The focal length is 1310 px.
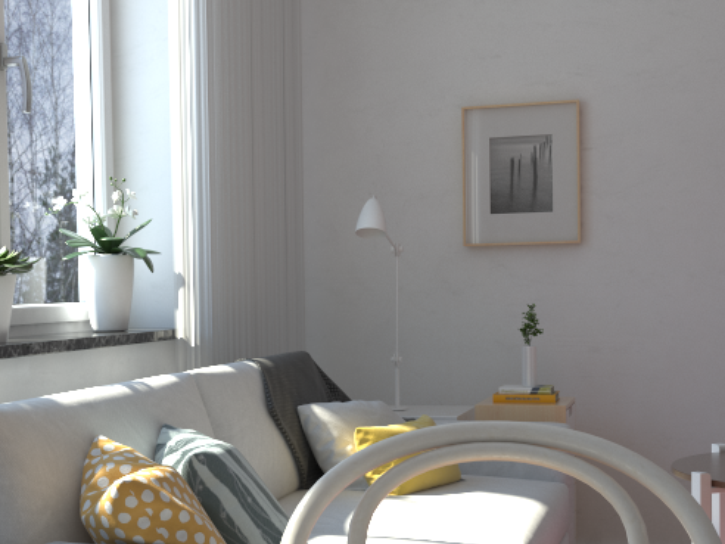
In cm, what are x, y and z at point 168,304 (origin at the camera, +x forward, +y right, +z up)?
(407, -61, -10)

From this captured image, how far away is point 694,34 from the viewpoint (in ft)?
16.0

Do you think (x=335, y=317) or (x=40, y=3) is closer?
(x=40, y=3)

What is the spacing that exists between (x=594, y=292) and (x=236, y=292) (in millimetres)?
1426

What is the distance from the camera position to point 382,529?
3242 mm

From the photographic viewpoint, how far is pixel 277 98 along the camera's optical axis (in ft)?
15.7

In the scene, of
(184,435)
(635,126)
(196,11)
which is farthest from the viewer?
(635,126)

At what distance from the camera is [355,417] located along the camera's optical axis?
3886mm

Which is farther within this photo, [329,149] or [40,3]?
[329,149]

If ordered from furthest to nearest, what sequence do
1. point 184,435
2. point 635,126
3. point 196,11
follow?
point 635,126, point 196,11, point 184,435

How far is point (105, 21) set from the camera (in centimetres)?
406

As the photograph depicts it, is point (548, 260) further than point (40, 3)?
Yes

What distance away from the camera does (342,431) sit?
380cm

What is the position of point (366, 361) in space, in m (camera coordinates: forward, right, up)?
(5.16, 0.01, -0.36)

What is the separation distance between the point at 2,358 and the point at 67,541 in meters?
0.66

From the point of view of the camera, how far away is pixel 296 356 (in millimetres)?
4154

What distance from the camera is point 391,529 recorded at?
10.6ft

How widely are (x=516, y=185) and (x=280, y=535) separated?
8.72ft

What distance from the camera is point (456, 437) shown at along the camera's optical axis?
1245mm

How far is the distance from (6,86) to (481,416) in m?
1.94

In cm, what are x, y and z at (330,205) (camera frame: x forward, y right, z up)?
(520, -13, 26)

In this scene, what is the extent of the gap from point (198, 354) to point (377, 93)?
1.63m

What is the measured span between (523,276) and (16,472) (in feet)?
9.79
